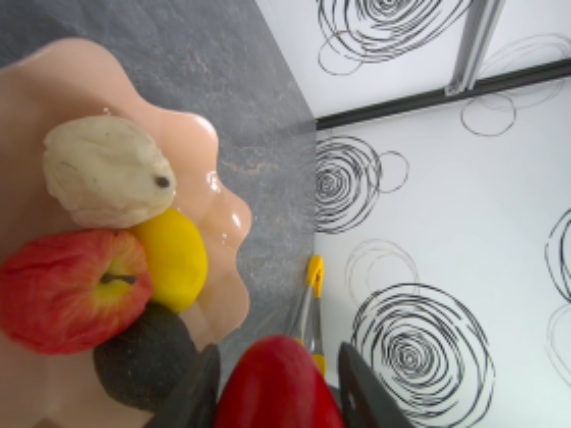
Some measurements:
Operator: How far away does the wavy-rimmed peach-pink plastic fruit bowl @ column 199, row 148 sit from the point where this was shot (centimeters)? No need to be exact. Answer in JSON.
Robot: {"answer_cm": 22}
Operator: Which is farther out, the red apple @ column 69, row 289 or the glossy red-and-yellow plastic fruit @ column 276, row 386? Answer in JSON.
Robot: {"answer": "red apple"}
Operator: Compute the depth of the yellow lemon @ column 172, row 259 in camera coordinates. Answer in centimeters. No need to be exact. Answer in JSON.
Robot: {"answer_cm": 18}
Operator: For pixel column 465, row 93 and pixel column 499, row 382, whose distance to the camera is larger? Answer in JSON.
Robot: {"answer": "pixel column 465, row 93"}
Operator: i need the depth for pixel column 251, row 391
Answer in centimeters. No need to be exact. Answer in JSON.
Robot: {"answer_cm": 7}
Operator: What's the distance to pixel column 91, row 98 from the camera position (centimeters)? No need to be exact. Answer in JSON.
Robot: {"answer_cm": 15}
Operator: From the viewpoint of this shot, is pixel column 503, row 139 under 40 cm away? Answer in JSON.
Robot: {"answer": false}
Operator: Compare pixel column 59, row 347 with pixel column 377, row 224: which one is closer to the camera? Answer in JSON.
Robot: {"answer": "pixel column 59, row 347"}
